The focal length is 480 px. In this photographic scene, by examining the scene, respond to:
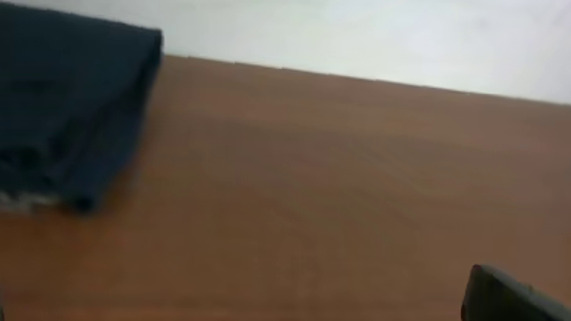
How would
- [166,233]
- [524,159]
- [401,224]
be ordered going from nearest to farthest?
[166,233] < [401,224] < [524,159]

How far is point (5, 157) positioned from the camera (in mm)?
310

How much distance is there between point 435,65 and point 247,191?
388 millimetres

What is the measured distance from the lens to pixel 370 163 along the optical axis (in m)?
0.489

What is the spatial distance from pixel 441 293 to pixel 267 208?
0.142 m

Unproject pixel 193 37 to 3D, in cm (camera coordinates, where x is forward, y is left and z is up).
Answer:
(59.5, 11.9, 15.8)

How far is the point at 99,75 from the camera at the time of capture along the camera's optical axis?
1.352 feet

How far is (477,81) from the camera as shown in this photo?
698 millimetres

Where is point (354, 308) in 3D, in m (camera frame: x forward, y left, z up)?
(0.332, -0.045, -0.098)

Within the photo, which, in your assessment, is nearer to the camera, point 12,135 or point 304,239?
point 12,135

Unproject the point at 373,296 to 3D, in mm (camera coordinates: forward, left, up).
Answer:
(345, -60, -94)

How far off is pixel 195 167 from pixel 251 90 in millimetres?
177

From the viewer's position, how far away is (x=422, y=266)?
0.382m

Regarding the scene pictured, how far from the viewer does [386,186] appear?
0.461m

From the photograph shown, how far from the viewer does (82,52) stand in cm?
42.8

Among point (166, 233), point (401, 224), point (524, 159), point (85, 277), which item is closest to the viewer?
point (85, 277)

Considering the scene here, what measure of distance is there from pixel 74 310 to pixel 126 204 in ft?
0.329

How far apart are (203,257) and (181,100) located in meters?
0.227

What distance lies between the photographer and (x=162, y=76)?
0.549 m

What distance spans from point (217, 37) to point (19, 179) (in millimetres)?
351

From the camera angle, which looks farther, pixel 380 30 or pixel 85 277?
pixel 380 30

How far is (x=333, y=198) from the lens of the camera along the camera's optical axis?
430 mm

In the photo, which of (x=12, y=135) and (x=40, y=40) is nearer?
(x=12, y=135)
